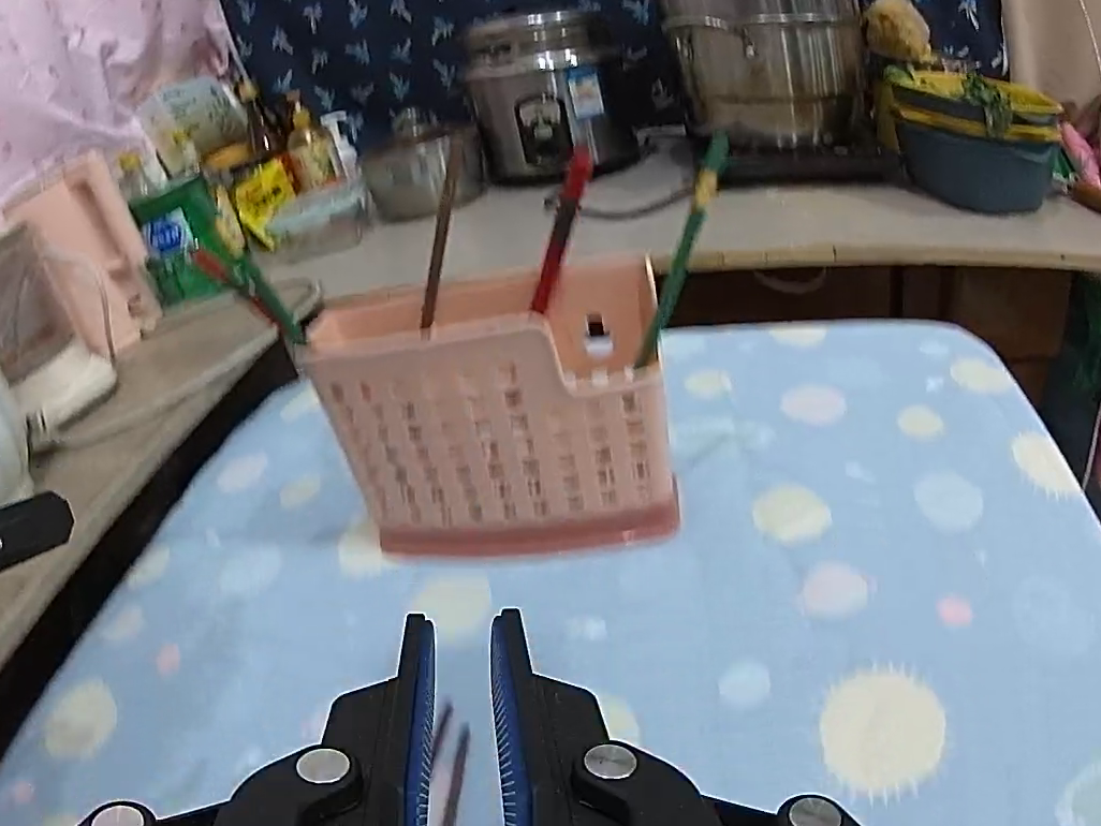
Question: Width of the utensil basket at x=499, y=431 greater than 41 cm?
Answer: no

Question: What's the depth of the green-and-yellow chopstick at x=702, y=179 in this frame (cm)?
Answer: 29.7

